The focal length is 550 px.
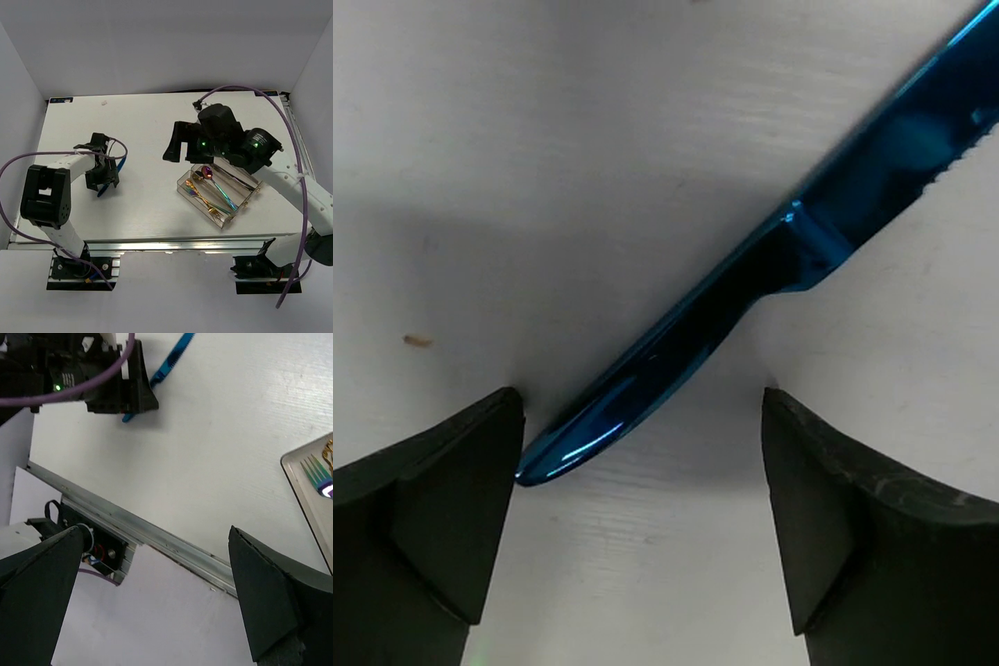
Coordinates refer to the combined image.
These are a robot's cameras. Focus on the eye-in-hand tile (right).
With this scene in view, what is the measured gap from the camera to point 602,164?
109 millimetres

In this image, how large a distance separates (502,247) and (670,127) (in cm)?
4.5

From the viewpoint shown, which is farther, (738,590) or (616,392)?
(738,590)

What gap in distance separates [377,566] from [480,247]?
70 millimetres

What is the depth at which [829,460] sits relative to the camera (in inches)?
3.65

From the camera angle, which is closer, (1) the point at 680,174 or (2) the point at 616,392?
(1) the point at 680,174

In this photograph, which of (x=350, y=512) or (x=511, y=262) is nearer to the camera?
(x=350, y=512)

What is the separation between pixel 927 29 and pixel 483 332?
11.2cm

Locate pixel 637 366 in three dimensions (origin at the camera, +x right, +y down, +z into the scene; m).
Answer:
(-0.007, 0.009, 0.137)

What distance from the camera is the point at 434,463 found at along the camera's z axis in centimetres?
9.2

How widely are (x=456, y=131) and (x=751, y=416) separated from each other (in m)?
0.101

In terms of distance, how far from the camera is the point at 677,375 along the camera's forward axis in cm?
13.8

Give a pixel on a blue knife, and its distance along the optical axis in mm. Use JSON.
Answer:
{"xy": [781, 264], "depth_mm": 120}

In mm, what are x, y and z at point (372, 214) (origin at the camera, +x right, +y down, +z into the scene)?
(-63, -25, 116)

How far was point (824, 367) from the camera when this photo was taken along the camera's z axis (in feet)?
0.464

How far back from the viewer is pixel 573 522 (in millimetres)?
182

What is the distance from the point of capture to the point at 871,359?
14.0 cm

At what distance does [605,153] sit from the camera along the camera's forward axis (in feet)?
0.354
